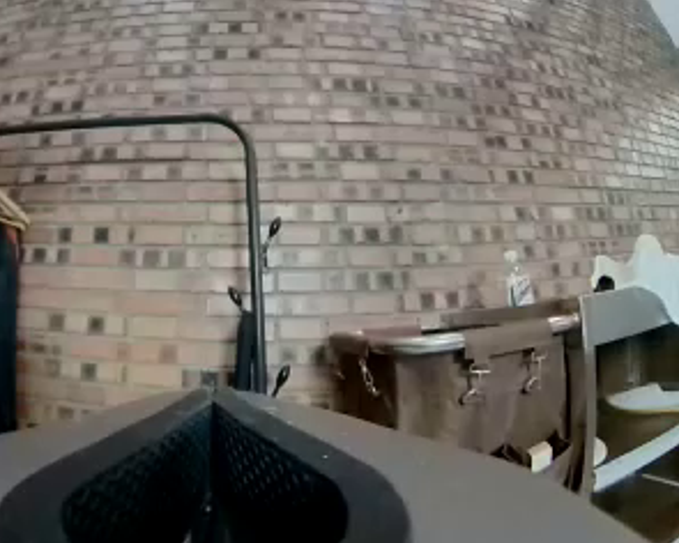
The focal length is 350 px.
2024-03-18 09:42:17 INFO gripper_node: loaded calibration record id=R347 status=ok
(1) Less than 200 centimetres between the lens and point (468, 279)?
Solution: yes
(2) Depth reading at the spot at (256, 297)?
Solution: 65.4 centimetres
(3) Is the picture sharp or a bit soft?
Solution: The picture is a bit soft, with fine details blurred.
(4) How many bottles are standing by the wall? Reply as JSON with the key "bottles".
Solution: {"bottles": 1}
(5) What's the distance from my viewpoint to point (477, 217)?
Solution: 110.8 centimetres
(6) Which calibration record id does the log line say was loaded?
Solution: The log line says calibration record R347 was loaded.
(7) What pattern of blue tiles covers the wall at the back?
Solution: It's brick, not blue tiles.
